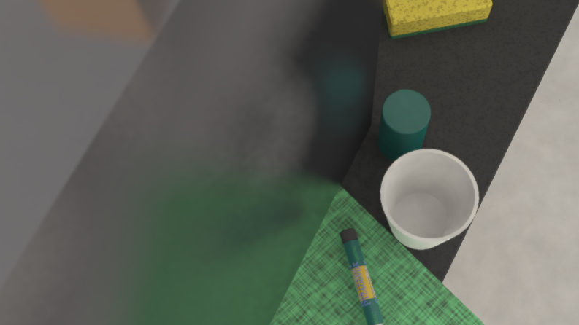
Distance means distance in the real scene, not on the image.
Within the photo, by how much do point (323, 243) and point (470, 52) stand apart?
0.239 meters

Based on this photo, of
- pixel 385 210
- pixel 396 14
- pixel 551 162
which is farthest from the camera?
pixel 551 162

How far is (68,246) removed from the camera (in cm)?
21.8

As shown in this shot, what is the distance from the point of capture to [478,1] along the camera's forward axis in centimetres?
71.2

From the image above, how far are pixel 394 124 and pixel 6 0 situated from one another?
44.7cm

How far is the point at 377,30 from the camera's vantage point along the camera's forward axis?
526mm

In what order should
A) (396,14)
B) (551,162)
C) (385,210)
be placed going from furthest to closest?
1. (551,162)
2. (396,14)
3. (385,210)

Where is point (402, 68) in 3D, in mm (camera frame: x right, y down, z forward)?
(110, -92, 729)

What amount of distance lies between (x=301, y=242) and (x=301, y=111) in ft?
0.733

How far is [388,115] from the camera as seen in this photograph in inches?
24.99

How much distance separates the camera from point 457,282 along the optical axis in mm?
1431

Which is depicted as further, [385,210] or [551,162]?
[551,162]

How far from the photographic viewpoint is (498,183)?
1.490m

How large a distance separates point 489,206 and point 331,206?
0.868 meters

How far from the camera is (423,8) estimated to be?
0.714m

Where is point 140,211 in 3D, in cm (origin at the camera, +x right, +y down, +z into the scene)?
(-5.1, 1.7, 25.8)

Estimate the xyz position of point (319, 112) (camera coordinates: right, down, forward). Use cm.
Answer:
(1.9, -3.1, 46.4)

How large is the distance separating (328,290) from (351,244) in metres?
0.046

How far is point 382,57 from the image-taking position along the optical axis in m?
0.735

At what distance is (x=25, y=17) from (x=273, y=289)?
40.6 cm

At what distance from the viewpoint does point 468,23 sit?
736 mm

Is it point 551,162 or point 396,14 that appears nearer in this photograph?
point 396,14
